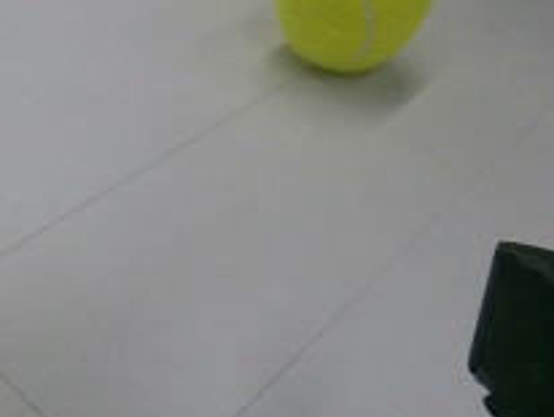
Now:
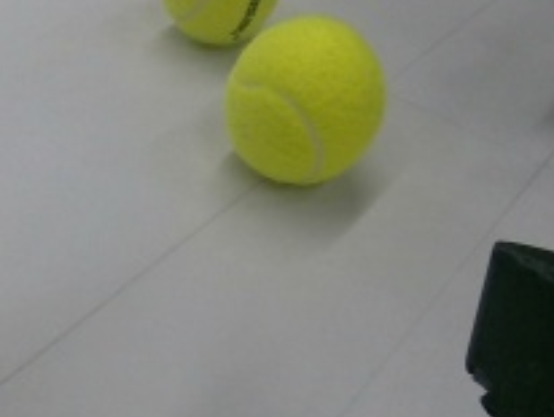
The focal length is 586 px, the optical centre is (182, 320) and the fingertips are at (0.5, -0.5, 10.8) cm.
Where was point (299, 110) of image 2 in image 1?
out of view
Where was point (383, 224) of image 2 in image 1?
[429, 109]
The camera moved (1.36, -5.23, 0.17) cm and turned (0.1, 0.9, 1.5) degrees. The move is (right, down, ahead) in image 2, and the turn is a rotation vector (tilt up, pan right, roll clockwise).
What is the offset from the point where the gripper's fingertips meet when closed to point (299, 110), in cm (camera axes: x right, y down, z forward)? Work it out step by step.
Same point in image 1: out of view, so can't triangulate
Depth ≈ 22.0 cm
Right of the camera = (x − centre x) × depth / focal length = (299 − 182) × 22.0 / 586 = 4.4 cm
Down from the camera = (y − centre y) × depth / focal length = (110 − 320) × 22.0 / 586 = -7.9 cm
From the fingertips = (right, down, depth) − fingertips = (4.4, -7.9, 22.0) − (0.5, -0.5, 10.8) = (3.9, -7.4, 11.2) cm
Would closing now pinch that exact spot? no
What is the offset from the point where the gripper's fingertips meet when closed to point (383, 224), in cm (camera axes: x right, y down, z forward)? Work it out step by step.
Same point in image 1: (429, 109)
Lens distortion: small
Without the rotation = (429, 109) rotated by (-0.1, -0.9, -1.5) degrees = (413, 105)
Parallax in y = 105 − 224 = -119 px
Pixels from centre = 105 − 320 = -215 px
Depth = (focal length × move down − pixels from centre × move ahead) / parallax = (586 × (-5.23) − (-215) × 0.17) / (-119) = (-3064.78 − (-36.55)) / (-119) = -3028.23 / (-119) = 25.4 cm
Right of the camera = (x − centre x) × depth / focal length = (383 − 182) × 25.4 / 586 = 8.7 cm
Down from the camera = (y − centre y) × depth / focal length = (224 − 320) × 25.4 / 586 = -4.2 cm
From the fingertips = (right, down, depth) − fingertips = (8.7, -4.2, 25.4) − (0.5, -0.5, 10.8) = (8.2, -3.7, 14.6) cm
Would closing now pinch that exact spot? no
